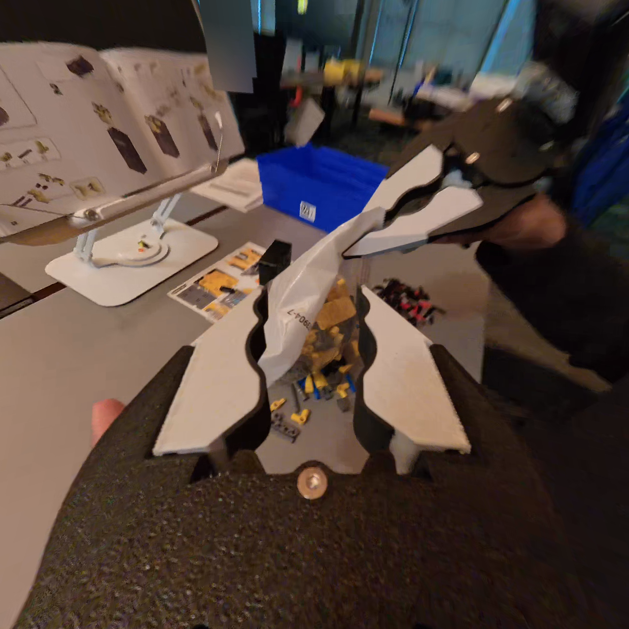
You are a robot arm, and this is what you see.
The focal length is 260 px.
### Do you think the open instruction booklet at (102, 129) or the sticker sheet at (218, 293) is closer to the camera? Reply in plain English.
That's the open instruction booklet.

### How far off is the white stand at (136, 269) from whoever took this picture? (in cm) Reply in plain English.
Roughly 43.1 cm.

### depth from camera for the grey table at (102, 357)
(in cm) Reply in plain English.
Estimated at 32.1 cm.

